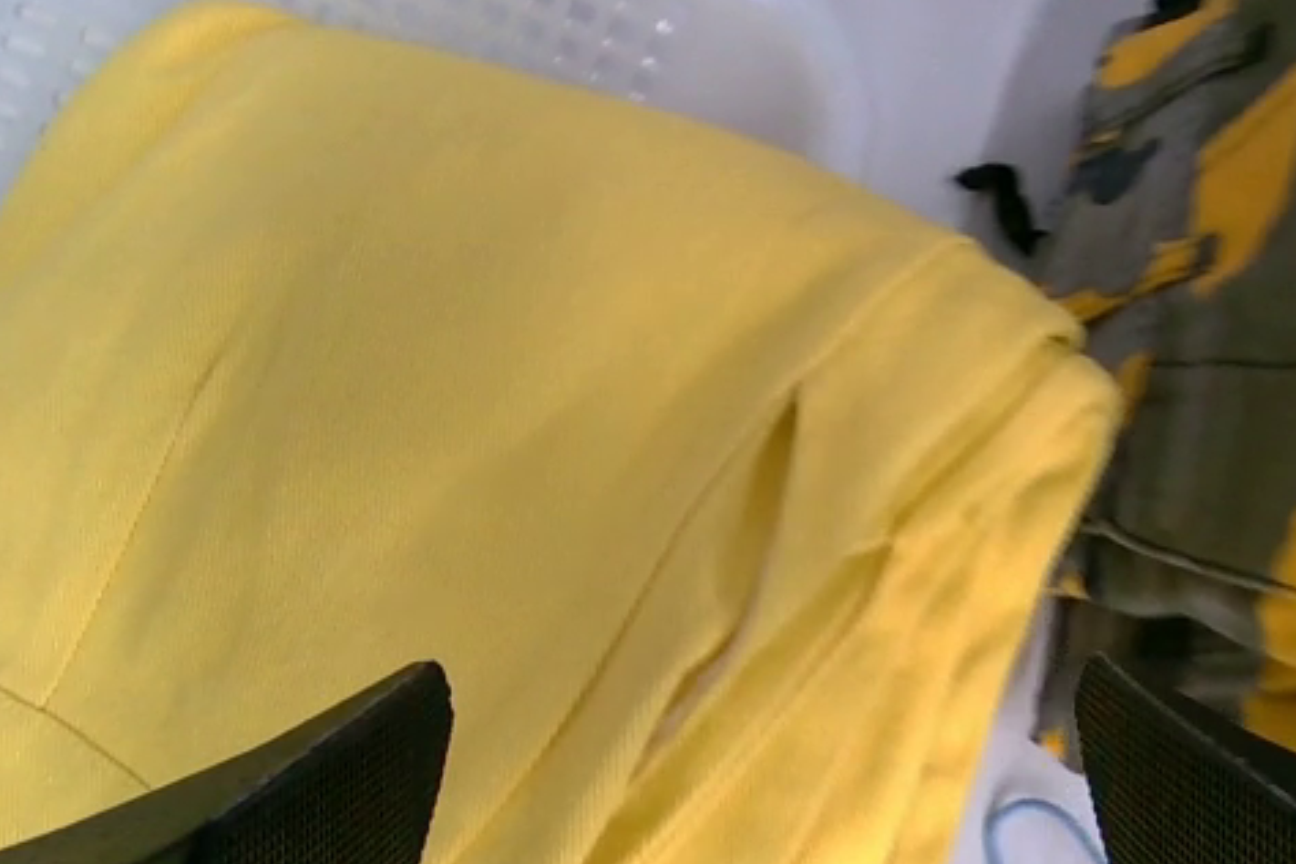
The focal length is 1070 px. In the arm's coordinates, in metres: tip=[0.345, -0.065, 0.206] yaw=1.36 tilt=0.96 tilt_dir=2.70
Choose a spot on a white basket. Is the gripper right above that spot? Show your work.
White basket: at (575, 1)
Where the gripper would land: (682, 661)
Gap right in the image ≈ -0.013 m
Gap up in the image ≈ 0.151 m
Image right, in the arm's axes = (cos(yaw), sin(yaw)) = (cos(1.36), sin(1.36)) = (0.209, 0.978)
Image up, in the arm's axes = (-sin(yaw), cos(yaw)) = (-0.978, 0.209)
Move = gap right × image right + gap up × image up = -0.013 × (0.209, 0.978) + 0.151 × (-0.978, 0.209) = (-0.150, 0.019) m
New position = tip + move = (0.345, -0.065) + (-0.150, 0.019) = (0.195, -0.046) m
Distance to move = √((-0.150)² + 0.019²) = 0.151 m
Lined up (within 0.02 m)? 0.151 ≥ 0.02, so no
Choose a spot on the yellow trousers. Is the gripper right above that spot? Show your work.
Yellow trousers: at (436, 436)
Where the gripper would land: (682, 661)
Gap right in the image ≈ -0.044 m
Gap up in the image ≈ 0.046 m
Image right, in the arm's axes = (cos(yaw), sin(yaw)) = (cos(1.36), sin(1.36)) = (0.209, 0.978)
Image up, in the arm's axes = (-sin(yaw), cos(yaw)) = (-0.978, 0.209)
Move = gap right × image right + gap up × image up = -0.044 × (0.209, 0.978) + 0.046 × (-0.978, 0.209) = (-0.054, -0.033) m
New position = tip + move = (0.345, -0.065) + (-0.054, -0.033) = (0.291, -0.098) m
Distance to move = √((-0.054)² + (-0.033)²) = 0.063 m
Lined up (within 0.02 m)? 0.063 ≥ 0.02, so no
